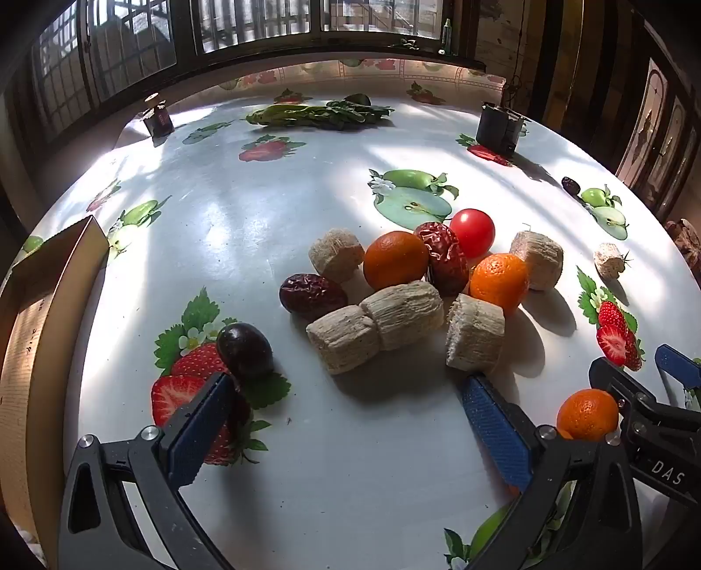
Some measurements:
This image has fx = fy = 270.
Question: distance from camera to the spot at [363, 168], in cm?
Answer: ~22.4 centimeters

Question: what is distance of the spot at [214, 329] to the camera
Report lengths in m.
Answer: ~0.129 meters

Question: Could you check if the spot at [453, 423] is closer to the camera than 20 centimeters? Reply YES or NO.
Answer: YES

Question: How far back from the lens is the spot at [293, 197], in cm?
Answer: ~19.6 centimeters

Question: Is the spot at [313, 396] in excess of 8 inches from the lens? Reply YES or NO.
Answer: NO

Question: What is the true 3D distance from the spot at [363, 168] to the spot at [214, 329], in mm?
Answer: ~184 millimeters

